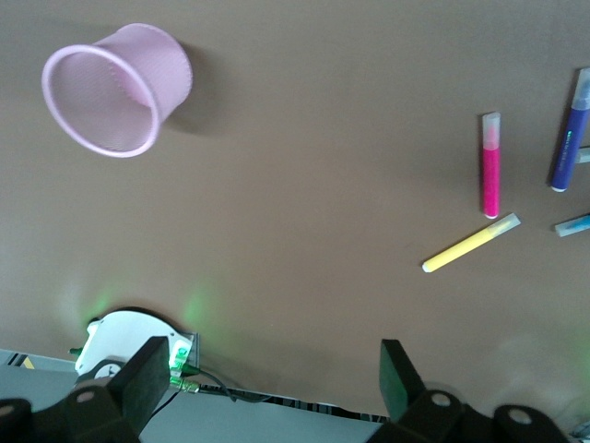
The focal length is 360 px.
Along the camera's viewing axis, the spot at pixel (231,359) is 70.4 centimeters out.
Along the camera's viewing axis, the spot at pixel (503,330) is 57.8 centimeters out.
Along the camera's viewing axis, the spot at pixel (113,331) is 60.8 centimeters out.
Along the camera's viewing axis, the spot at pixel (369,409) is 80.0 centimeters out.
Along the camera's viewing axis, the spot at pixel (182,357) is 62.8 centimeters out.
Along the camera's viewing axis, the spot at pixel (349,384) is 73.0 centimeters out.
